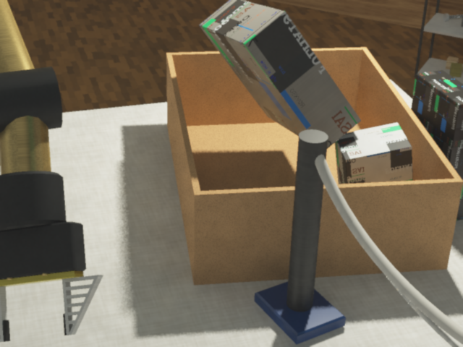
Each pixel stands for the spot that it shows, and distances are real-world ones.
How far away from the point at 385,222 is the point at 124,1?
314.6cm

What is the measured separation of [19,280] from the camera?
769mm

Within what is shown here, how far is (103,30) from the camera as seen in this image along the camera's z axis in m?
3.636

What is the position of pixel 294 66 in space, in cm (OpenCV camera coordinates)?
(7.2, -12.3, 100.1)

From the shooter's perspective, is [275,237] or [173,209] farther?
[173,209]

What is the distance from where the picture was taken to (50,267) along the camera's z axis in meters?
0.758

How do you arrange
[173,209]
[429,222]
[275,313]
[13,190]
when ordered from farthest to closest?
[173,209]
[429,222]
[275,313]
[13,190]

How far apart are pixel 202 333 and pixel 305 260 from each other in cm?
13.4

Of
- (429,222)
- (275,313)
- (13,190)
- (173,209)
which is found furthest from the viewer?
(173,209)

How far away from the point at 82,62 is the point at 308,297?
100.47 inches

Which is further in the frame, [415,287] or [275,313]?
[415,287]

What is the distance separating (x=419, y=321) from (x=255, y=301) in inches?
7.08

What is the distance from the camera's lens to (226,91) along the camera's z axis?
1313 mm

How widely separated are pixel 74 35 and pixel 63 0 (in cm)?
44.9

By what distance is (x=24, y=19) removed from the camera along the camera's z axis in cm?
372.2

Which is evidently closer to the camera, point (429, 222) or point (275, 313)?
point (275, 313)

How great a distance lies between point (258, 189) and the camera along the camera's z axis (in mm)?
946

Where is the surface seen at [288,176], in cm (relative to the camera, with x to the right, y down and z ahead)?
(7.8, 0.4, 120.7)

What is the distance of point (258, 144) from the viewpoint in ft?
4.218

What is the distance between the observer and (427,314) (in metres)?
0.747

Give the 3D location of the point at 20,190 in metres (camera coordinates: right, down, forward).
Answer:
(-0.182, 0.015, 0.756)

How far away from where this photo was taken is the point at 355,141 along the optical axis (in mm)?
1040

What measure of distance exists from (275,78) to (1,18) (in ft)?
1.037
